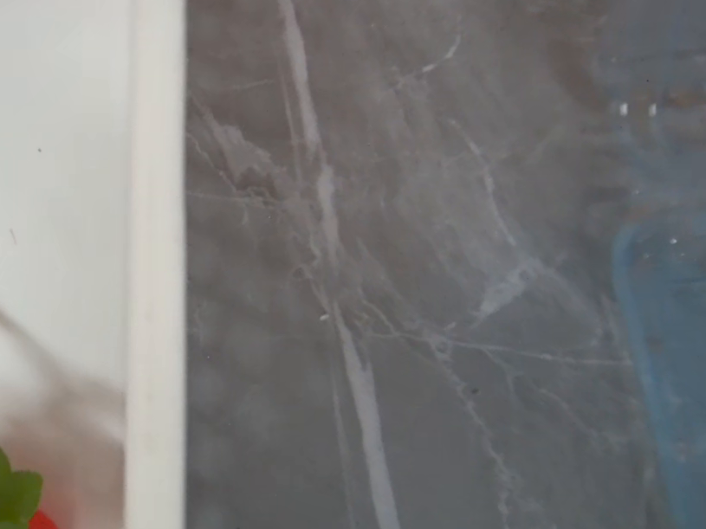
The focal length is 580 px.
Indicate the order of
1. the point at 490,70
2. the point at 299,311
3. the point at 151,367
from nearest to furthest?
the point at 151,367 → the point at 299,311 → the point at 490,70

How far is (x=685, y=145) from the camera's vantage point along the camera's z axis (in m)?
0.18

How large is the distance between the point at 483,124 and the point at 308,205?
49mm

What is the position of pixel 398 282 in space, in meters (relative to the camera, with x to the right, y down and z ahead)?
(0.009, 0.004, 0.156)

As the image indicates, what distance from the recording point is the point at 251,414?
0.14 m

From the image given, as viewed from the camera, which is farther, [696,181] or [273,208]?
[696,181]

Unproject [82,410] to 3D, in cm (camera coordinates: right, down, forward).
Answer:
(-6.2, 3.2, 12.5)

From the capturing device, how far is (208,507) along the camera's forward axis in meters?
0.13

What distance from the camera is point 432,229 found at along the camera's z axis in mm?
162

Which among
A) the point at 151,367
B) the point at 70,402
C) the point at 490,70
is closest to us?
the point at 151,367

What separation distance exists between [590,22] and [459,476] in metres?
0.12

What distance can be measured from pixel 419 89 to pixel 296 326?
67mm

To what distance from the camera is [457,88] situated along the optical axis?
0.17 m

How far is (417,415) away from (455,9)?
3.93 inches

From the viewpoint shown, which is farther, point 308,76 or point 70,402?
point 308,76

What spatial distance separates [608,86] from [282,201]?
3.45 inches

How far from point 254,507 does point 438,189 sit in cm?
8.7

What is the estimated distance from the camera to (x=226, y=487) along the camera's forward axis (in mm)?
134

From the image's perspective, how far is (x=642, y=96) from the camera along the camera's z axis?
7.24 inches

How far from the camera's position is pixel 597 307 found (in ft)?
0.55

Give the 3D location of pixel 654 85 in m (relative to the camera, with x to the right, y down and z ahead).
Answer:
(0.070, -0.041, 0.185)

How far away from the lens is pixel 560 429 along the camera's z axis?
0.16 meters

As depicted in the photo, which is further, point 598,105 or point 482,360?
point 598,105
